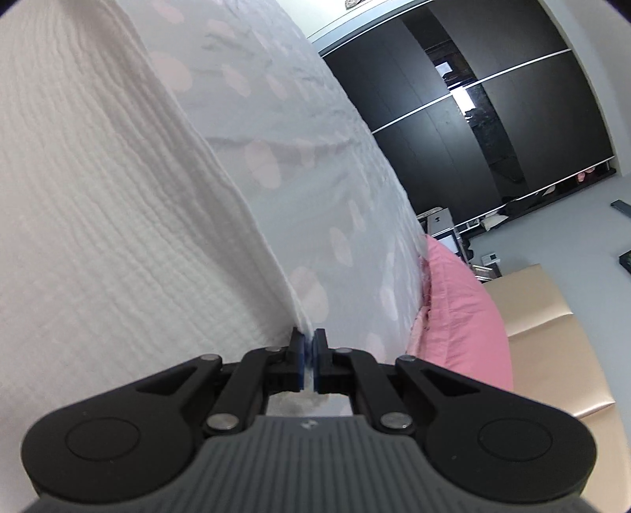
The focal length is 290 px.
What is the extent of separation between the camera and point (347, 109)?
3.161 ft

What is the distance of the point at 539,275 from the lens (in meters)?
1.085

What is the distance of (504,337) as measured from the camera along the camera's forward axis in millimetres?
663

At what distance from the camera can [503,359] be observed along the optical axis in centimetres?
60.4

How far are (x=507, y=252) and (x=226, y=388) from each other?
2013 millimetres

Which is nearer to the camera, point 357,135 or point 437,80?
point 357,135

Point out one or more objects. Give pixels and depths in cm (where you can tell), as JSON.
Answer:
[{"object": "pink pillow", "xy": [453, 311], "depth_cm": 67.2}, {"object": "cloth", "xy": [99, 236]}, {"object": "dark wardrobe", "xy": [493, 118], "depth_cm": 159.1}]

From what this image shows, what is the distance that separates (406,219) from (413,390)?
102.9 cm

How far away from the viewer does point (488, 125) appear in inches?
64.08

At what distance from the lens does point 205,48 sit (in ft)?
1.129

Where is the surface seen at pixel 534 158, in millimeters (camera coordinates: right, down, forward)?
(1639, -784, 1588)

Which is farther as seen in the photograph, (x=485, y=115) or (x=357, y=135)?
(x=485, y=115)

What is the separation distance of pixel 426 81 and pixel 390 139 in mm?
518

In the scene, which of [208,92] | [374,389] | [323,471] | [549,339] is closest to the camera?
[323,471]

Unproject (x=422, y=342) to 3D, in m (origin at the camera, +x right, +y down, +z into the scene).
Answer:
(0.250, 0.170, 0.608)

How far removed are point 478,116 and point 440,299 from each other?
166.8cm

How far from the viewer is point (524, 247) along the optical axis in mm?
1528

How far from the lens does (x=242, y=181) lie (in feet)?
1.042
